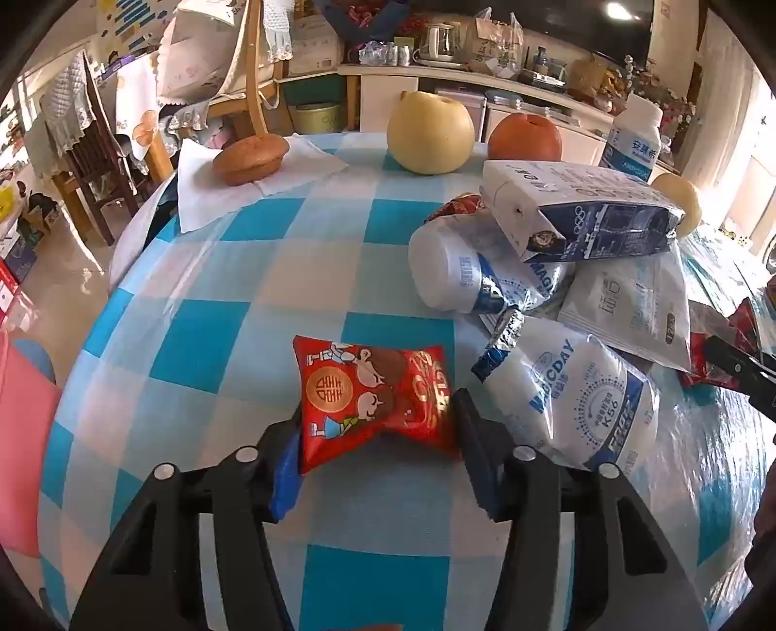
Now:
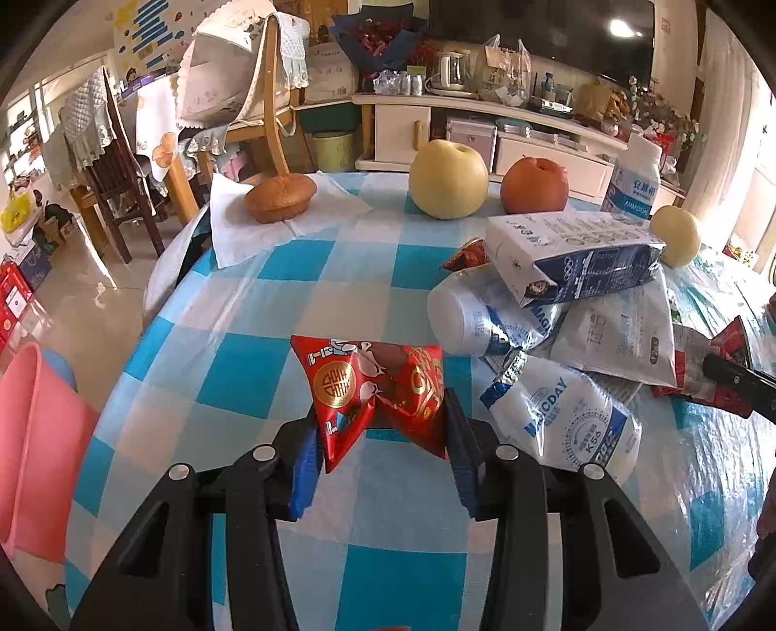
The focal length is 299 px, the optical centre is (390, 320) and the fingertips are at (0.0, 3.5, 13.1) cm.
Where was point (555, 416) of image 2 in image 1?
[563, 386]
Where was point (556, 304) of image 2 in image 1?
[561, 263]
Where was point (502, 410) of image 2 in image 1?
[500, 382]
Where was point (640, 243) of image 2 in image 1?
[658, 206]
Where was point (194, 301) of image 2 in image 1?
[155, 269]
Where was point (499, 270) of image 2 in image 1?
[497, 217]
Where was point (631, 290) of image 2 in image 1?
[646, 258]
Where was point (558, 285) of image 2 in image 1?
[567, 239]
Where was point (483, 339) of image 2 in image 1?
[471, 290]
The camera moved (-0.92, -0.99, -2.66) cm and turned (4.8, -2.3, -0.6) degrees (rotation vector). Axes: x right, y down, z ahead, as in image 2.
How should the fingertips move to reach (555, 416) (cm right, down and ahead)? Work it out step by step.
In image 1: (563, 386)
Lens distortion: too large to triangulate
Depth by eye ≈ 12.8 cm
Right of the camera ≈ 8.3 cm
Down from the camera ≈ 4.8 cm
From the fingertips = (right, down, depth) − fingertips = (8.3, 4.8, 12.8) − (0.0, 3.5, 13.1) = (8.3, 1.3, -0.3) cm
Between the fingers? no
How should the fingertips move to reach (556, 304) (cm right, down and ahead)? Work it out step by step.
In image 1: (561, 263)
Lens distortion: too large to triangulate
Depth by eye ≈ 16.4 cm
Right of the camera ≈ 10.2 cm
Down from the camera ≈ -1.0 cm
From the fingertips = (right, down, depth) − fingertips = (10.2, -1.0, 16.4) − (0.0, 3.5, 13.1) = (10.2, -4.5, 3.3) cm
Between the fingers? no
